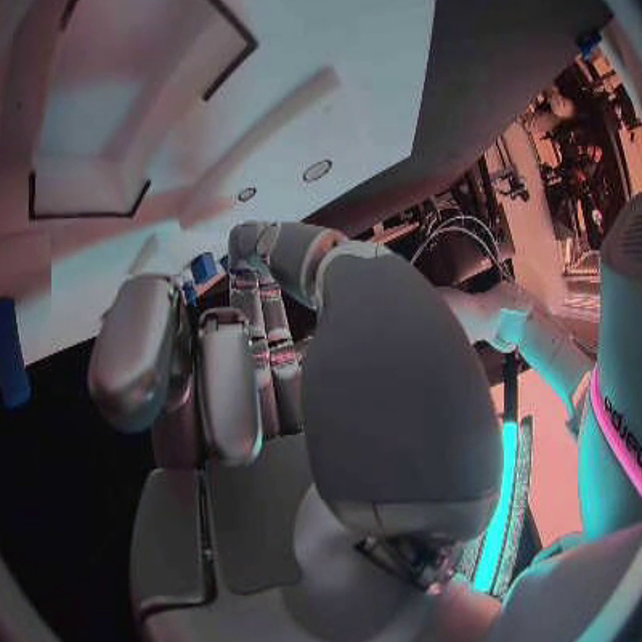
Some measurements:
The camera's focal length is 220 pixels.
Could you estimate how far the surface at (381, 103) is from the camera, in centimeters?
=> 10.0 centimeters
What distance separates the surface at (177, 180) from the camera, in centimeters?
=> 8.3 centimeters
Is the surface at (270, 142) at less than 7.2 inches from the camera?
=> yes
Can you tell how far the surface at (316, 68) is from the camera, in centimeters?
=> 6.3 centimeters
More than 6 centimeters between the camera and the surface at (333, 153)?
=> yes
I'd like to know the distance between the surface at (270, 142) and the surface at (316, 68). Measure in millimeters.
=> 37 millimeters
